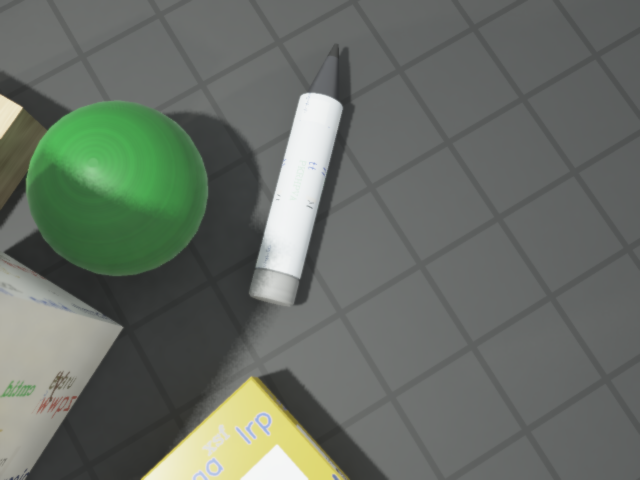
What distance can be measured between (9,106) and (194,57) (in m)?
0.082

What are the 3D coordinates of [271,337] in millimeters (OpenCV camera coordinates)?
(-20, 40, 298)

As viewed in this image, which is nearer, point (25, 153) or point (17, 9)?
point (25, 153)

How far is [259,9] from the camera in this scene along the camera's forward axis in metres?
0.327

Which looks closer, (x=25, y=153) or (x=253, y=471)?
(x=253, y=471)

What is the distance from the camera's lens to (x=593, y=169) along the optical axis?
0.312 m

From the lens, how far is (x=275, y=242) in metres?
0.287

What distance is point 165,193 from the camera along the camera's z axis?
9.90 inches

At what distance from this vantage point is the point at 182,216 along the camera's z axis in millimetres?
259

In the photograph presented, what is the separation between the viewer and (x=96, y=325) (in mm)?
265

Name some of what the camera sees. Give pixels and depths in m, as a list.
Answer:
- ball [117, 188]: 0.243 m

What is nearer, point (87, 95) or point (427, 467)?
point (427, 467)

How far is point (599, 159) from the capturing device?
31.2 centimetres

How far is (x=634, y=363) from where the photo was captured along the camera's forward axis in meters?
0.295

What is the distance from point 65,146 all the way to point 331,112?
0.108 m

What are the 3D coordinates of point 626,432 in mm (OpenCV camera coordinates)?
(124, 78, 290)

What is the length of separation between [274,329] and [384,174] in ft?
0.268

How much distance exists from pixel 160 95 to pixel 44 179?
0.283 ft
